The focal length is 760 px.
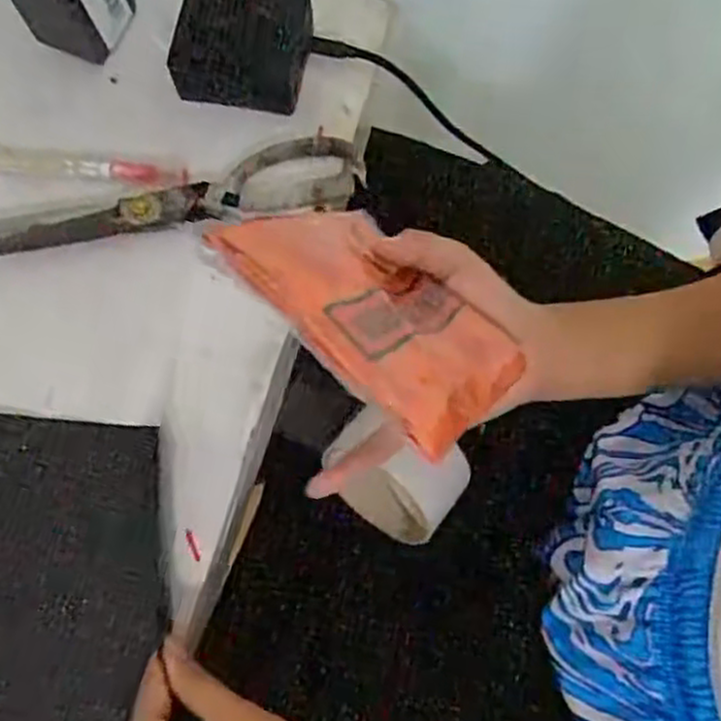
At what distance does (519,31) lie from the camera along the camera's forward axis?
36.03 inches

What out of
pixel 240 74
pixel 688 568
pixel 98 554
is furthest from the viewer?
pixel 240 74

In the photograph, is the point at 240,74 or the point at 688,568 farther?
the point at 240,74

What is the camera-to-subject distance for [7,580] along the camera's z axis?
1.371 ft

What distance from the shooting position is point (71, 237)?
0.459 meters

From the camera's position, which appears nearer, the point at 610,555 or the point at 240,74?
the point at 610,555

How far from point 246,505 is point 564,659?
0.191m

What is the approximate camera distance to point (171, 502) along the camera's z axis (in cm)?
42.2

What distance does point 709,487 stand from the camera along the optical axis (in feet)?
1.259

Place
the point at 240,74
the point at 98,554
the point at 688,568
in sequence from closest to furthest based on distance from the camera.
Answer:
the point at 688,568
the point at 98,554
the point at 240,74

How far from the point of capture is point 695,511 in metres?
0.379

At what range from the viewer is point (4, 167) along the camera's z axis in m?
0.480

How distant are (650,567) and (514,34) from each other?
0.731 metres

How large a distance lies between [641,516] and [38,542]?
32.7 cm

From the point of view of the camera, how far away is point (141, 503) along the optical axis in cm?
42.7

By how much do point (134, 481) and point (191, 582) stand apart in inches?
2.62

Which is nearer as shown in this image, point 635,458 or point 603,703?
point 603,703

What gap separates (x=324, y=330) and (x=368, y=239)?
0.311 ft

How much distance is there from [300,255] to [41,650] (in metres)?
0.268

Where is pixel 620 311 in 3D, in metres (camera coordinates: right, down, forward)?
(0.138, -0.025, 0.403)

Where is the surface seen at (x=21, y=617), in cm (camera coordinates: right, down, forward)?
(-18.4, 14.1, 41.3)

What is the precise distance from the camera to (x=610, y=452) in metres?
0.430

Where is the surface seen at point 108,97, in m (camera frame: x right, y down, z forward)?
(-0.162, -0.168, 0.502)
